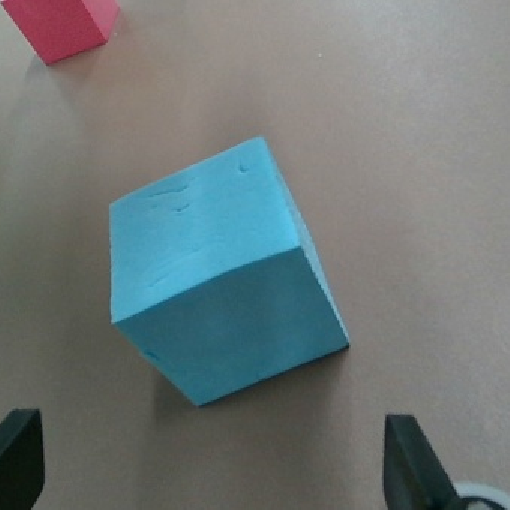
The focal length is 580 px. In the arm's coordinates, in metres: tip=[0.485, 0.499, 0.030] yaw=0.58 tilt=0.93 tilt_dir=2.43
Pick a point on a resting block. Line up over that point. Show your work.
Resting block: pixel (221, 299)
Going straight down, the gripper lands at: (266, 473)
Offset right in the picture ≈ 0.005 m, ignoring height (the point only appears left of the landing spot because of the viewpoint)
Offset up in the picture ≈ 0.035 m
Picture right, in the arm's axes = (cos(yaw), sin(yaw)) = (cos(0.58), sin(0.58)) = (0.836, 0.548)
Picture up, in the arm's axes = (-sin(yaw), cos(yaw)) = (-0.548, 0.836)
Move = offset right × picture right + offset up × picture up = 0.005 × (0.836, 0.548) + 0.035 × (-0.548, 0.836) = (-0.015, 0.032) m
New position = tip + move = (0.485, 0.499) + (-0.015, 0.032) = (0.470, 0.531) m
Length of the move = √((-0.015)² + 0.032²) = 0.035 m
Lined up to begin with (within 0.02 m)? 0.035 ≥ 0.02, so no
